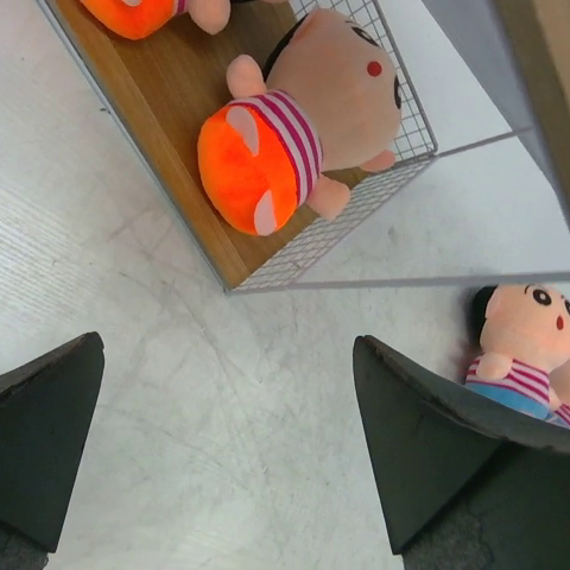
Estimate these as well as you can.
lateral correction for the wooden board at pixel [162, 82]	Left by 5.7 cm
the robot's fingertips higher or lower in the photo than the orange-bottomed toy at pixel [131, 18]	Lower
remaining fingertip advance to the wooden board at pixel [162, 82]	23.4 cm
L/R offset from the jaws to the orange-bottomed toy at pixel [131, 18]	Left by 6.5 cm
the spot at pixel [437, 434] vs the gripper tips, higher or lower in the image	Lower
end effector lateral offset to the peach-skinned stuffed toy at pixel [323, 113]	Right by 5.2 cm
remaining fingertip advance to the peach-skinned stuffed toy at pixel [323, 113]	19.5 cm
